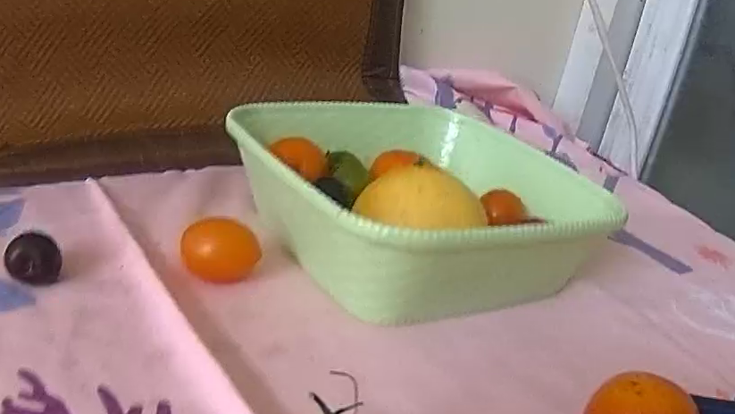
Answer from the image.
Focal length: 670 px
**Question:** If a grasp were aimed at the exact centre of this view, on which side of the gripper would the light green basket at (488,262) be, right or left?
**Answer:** Right

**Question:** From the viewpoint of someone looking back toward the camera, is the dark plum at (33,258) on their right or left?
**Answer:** Right

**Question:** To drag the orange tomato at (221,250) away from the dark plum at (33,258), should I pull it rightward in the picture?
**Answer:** Yes

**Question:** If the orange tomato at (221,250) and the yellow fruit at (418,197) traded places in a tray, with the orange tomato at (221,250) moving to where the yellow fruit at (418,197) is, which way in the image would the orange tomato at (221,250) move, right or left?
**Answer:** Right

